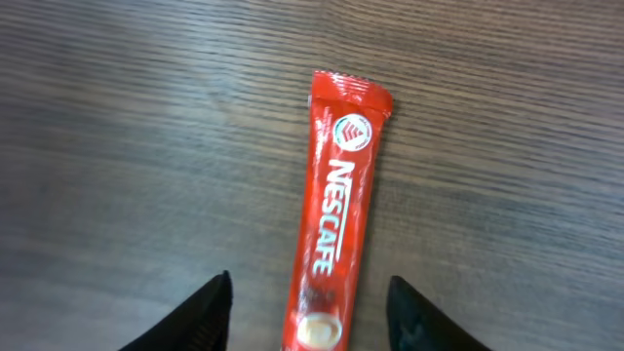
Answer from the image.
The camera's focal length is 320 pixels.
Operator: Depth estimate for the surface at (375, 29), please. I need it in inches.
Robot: 5.1 in.
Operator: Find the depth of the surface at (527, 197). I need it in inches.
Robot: 5.2 in.
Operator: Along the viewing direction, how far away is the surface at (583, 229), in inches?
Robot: 5.1 in.
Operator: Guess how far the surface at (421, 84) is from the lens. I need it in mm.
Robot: 130 mm.
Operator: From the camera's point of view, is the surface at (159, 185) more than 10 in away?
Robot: No.
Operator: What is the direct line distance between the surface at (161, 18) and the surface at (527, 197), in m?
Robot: 0.175 m.
